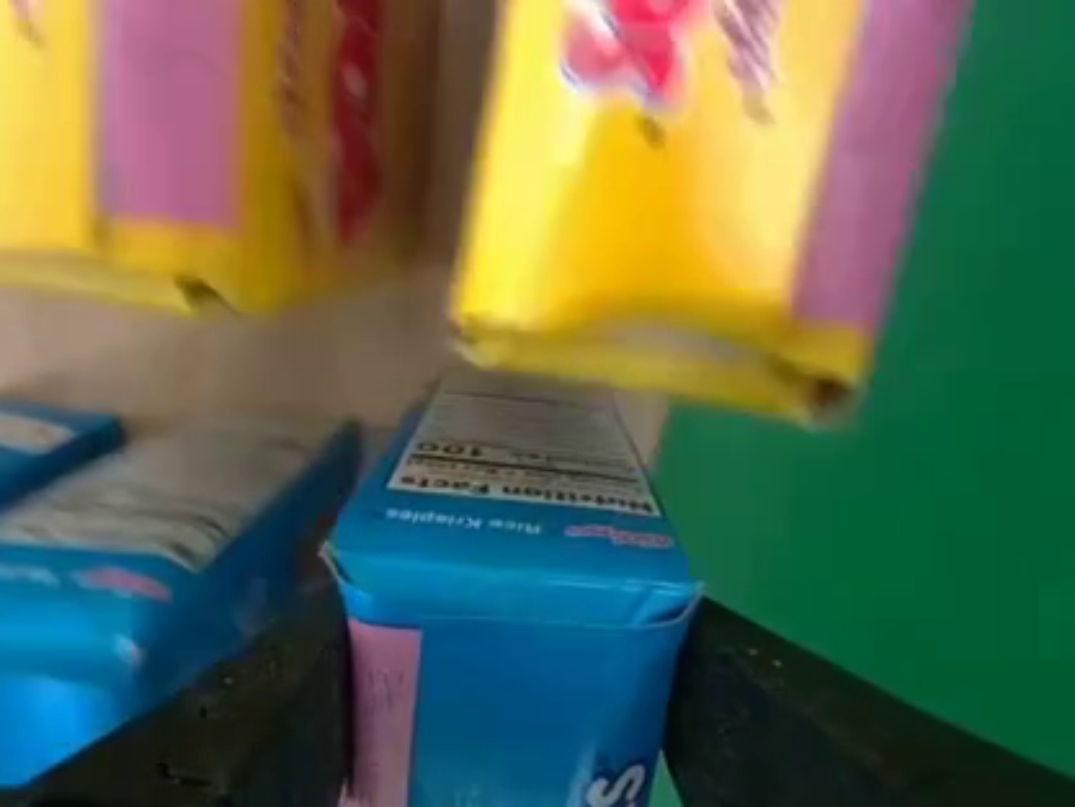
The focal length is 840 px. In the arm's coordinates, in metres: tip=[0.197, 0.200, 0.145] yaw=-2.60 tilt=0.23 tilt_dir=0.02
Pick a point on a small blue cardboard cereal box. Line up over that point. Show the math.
Small blue cardboard cereal box: pixel (503, 545)
Where the gripper would land: (504, 617)
Offset right in the image ~ 0.002 m
Offset up in the image ~ 0.014 m
Image right, in the arm's axes = (cos(yaw), sin(yaw)) = (cos(-2.60), sin(-2.60)) = (-0.857, -0.516)
Image up, in the arm's axes = (-sin(yaw), cos(yaw)) = (0.516, -0.857)
Move = offset right * image right + offset up * image up = 0.002 * (-0.857, -0.516) + 0.014 * (0.516, -0.857) = (0.006, -0.013) m
Target = tip + move = (0.197, 0.200) + (0.006, -0.013) = (0.203, 0.187) m
Distance to move = sqrt(0.006**2 + (-0.013)**2) = 0.014 m
Lined up to begin with (within 0.02 m)? 0.014 < 0.02, so yes
